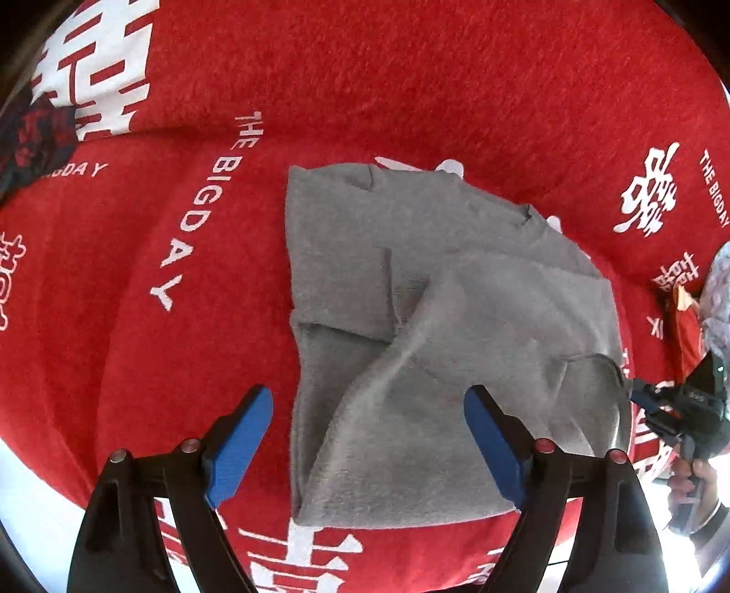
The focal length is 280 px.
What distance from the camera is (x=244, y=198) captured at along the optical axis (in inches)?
9.72

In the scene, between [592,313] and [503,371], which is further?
[592,313]

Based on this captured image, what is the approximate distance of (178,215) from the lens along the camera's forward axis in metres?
0.234

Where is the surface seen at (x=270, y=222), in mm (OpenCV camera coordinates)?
(-88, -80, 240)

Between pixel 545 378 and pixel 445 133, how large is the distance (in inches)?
11.26

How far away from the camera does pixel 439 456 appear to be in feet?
0.596

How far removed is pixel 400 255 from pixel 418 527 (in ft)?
0.783

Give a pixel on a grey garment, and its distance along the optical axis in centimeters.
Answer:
[434,347], 21.5 centimeters

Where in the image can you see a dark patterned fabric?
[32,142]

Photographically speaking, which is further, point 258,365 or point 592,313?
point 592,313

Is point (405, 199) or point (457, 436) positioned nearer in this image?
point (457, 436)

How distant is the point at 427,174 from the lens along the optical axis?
299 mm

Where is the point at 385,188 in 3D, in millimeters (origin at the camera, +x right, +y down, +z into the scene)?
(19, -124, 268)

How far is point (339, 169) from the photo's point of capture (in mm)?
266

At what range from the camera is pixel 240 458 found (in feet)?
0.255

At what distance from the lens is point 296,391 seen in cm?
19.3

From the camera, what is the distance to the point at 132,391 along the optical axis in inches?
6.60

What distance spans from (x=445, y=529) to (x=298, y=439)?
157mm

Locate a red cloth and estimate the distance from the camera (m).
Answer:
(411,82), 0.210 m

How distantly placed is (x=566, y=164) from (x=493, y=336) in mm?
257
